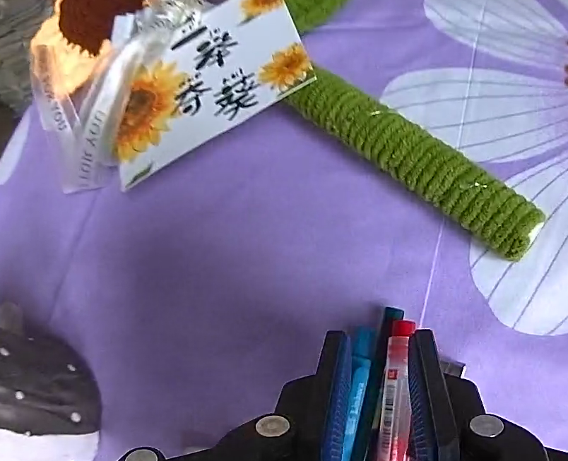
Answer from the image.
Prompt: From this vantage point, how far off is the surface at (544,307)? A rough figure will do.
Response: Approx. 13 cm.

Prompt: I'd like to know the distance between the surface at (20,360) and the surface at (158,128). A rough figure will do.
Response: Approx. 13 cm.

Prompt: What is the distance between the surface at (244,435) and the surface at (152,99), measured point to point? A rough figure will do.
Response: Approx. 18 cm.

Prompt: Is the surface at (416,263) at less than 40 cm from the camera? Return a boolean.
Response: True

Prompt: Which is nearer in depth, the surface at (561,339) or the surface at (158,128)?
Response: The surface at (561,339).

